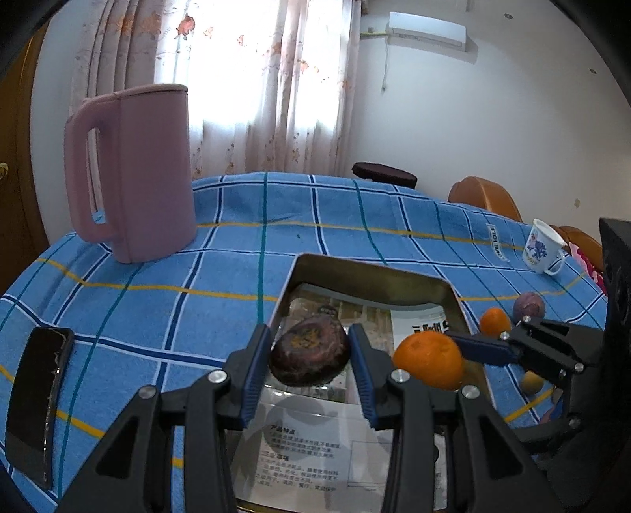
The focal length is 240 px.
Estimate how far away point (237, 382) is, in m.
0.074
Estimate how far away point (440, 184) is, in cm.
211.9
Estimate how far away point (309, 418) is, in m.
0.134
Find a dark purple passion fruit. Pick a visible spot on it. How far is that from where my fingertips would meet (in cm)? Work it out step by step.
Where the fingertips would meet: at (308, 332), depth ~ 13.1 cm
Dark purple passion fruit: at (310, 353), depth ~ 10.0 cm
Forward = object depth - fingertip depth = 10.0 - 13.1 = -3.1 cm
Right of the fingertips ~ 0.1 cm
Down from the fingertips ~ 0.1 cm
Distance = sqrt(forward**2 + right**2 + down**2) = sqrt((-3.1)**2 + 0.1**2 + 0.1**2) = 3.1 cm
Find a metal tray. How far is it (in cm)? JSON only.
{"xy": [367, 276], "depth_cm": 21.7}
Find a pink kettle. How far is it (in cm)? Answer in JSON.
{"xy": [134, 169], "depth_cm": 19.6}
